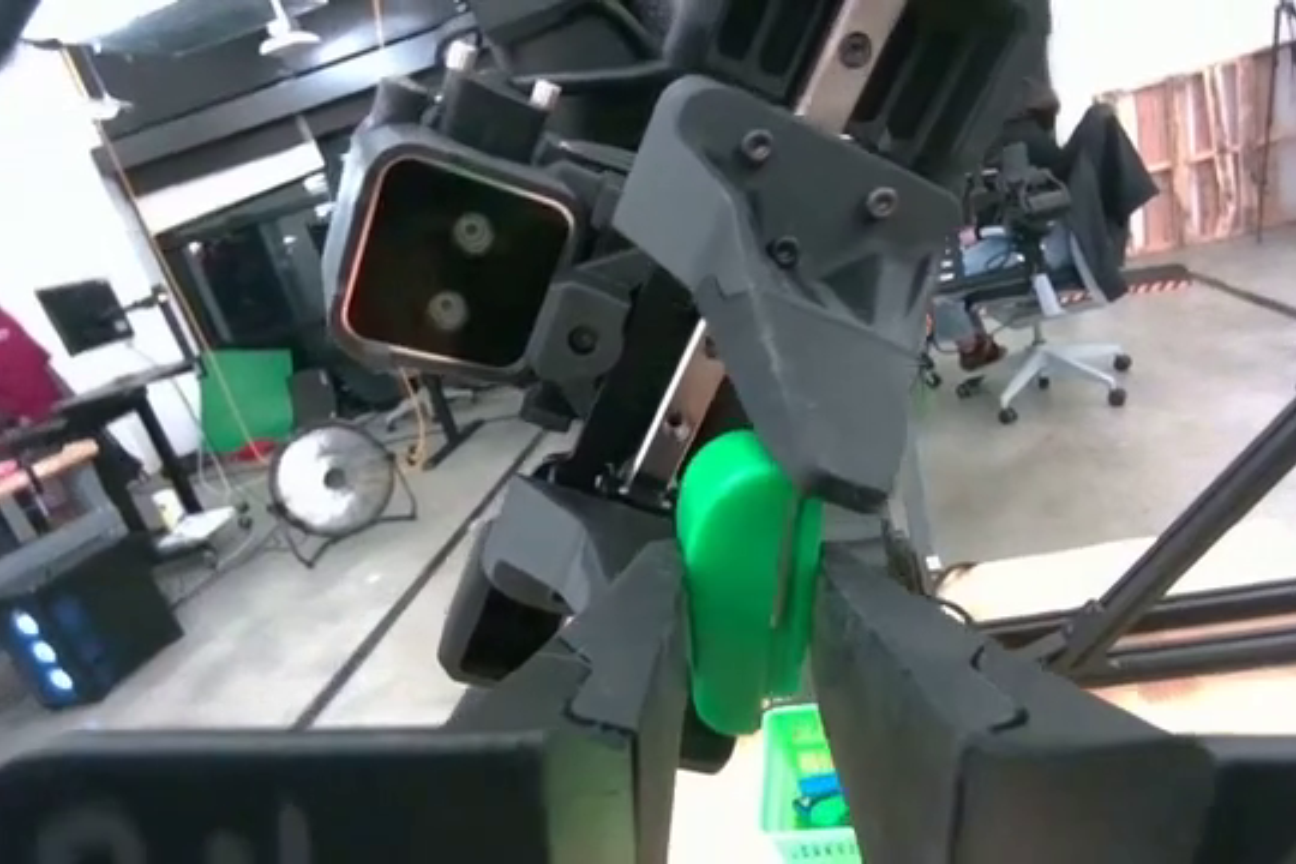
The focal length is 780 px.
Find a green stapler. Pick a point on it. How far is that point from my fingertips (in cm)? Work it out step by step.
Where the fingertips would meet: at (753, 575), depth ≈ 11.0 cm
Green stapler: at (745, 565), depth ≈ 9.5 cm
Forward = object depth - fingertip depth = 9.5 - 11.0 = -1.5 cm
Right of the fingertips ≈ -0.2 cm
Down from the fingertips ≈ -0.4 cm
Total distance = √(forward² + right² + down²) = √((-1.5)² + (-0.2)² + (-0.4)²) = 1.6 cm
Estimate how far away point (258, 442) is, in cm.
493.7
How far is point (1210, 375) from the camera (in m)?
3.01
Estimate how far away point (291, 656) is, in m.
2.76
